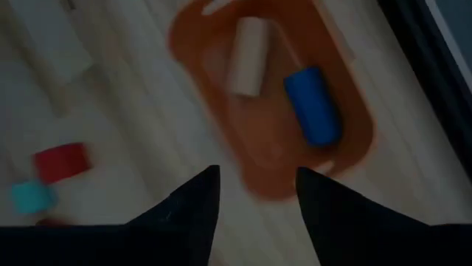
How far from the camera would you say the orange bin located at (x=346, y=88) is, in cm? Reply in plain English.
The distance between the lens and the orange bin located at (x=346, y=88) is 19.4 cm.
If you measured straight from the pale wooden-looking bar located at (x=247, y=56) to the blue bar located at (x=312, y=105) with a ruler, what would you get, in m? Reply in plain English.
The segment joining the pale wooden-looking bar located at (x=247, y=56) and the blue bar located at (x=312, y=105) has a length of 0.067 m.
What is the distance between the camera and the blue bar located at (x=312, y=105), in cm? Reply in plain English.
Along the camera's viewing axis, the blue bar located at (x=312, y=105) is 19.9 cm out.
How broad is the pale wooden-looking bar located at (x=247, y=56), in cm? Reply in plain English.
The pale wooden-looking bar located at (x=247, y=56) is roughly 2.8 cm across.
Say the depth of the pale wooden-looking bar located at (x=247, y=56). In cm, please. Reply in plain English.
Measured from the camera, the pale wooden-looking bar located at (x=247, y=56) is 19.7 cm away.
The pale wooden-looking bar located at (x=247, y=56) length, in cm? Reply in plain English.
Physically, the pale wooden-looking bar located at (x=247, y=56) is about 6.1 cm in length.
